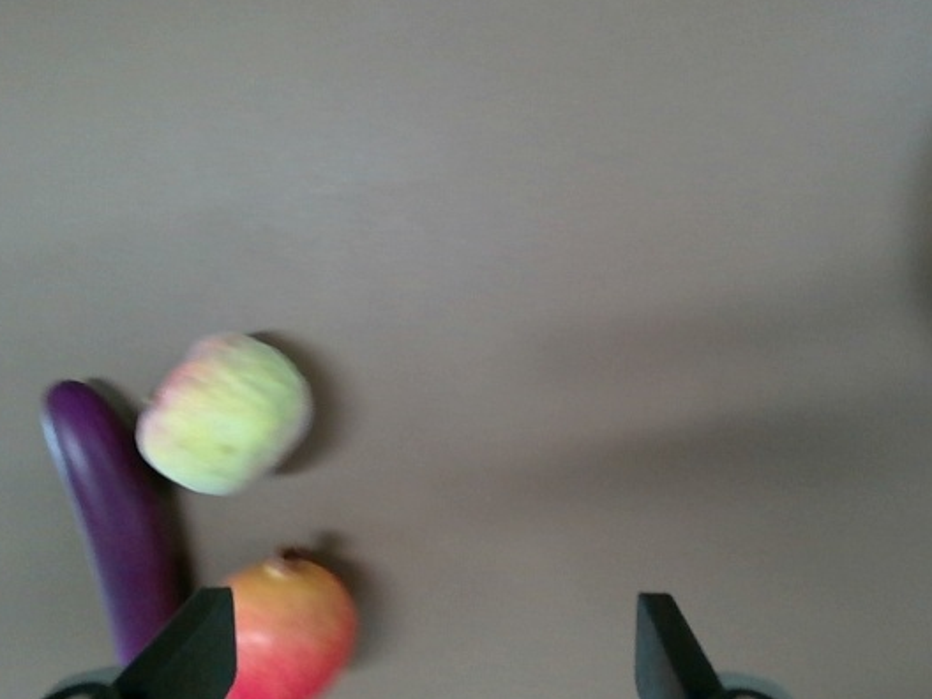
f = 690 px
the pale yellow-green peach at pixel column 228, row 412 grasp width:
8.0 centimeters
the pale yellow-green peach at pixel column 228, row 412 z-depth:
31.4 centimeters
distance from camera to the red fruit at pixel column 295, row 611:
34.1 centimeters
